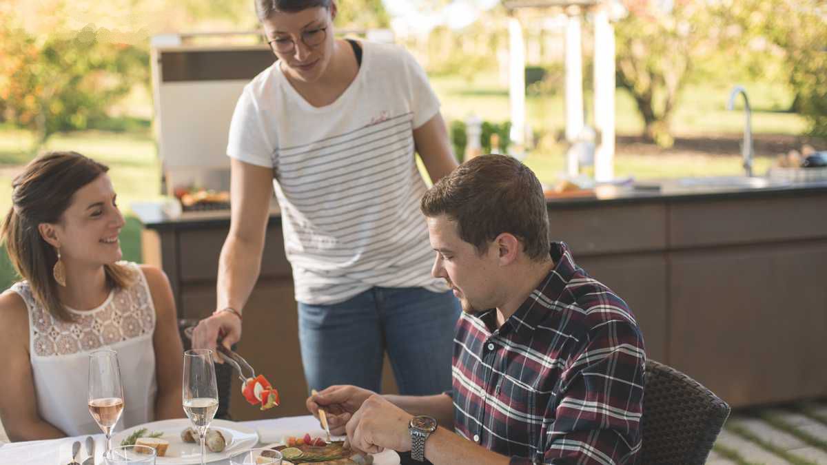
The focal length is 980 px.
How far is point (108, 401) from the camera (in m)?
1.545
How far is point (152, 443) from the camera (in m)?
1.628
